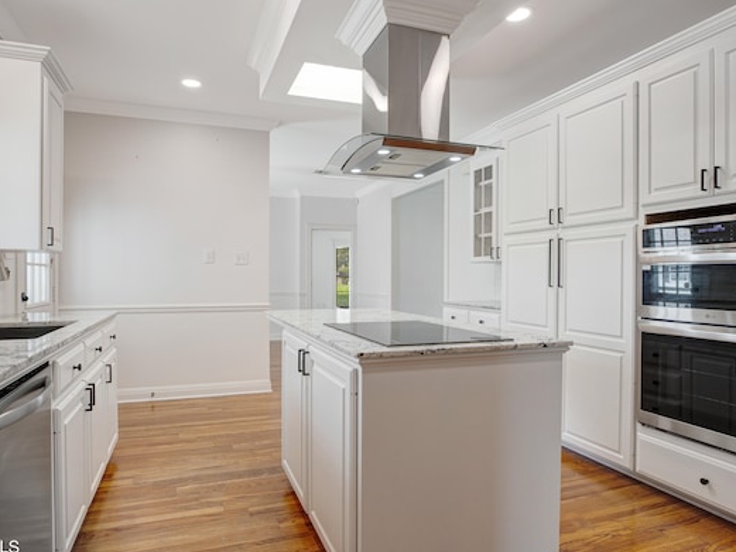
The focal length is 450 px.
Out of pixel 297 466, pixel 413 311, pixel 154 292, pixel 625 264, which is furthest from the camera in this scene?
pixel 413 311

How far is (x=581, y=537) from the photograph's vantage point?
2018 mm

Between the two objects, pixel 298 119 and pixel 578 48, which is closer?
pixel 578 48

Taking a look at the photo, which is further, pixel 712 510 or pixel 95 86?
pixel 95 86

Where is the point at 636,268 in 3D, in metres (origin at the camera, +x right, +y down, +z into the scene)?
(1.45, -0.04, 2.52)

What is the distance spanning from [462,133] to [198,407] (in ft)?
11.5

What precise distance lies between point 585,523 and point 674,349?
0.97 meters

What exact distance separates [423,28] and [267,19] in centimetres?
96

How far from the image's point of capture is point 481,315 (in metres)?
3.65

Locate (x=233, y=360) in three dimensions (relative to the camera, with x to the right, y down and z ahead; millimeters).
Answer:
(-1263, 793, 4150)

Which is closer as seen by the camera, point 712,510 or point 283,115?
point 712,510

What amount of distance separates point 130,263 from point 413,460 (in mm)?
3295

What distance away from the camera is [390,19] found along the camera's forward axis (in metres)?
1.99

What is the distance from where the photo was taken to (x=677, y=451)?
2.32 m

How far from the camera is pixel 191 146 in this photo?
13.1 feet

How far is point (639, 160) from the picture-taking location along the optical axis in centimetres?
250

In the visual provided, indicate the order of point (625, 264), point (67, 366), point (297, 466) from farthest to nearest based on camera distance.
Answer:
1. point (625, 264)
2. point (297, 466)
3. point (67, 366)

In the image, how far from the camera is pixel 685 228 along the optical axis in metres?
2.28

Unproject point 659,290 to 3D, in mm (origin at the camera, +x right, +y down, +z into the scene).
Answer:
(1516, 73, 2430)

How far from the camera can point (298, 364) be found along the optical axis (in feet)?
6.85

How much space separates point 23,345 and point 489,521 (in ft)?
5.76

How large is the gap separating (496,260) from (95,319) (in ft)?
9.62

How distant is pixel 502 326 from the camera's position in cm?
343
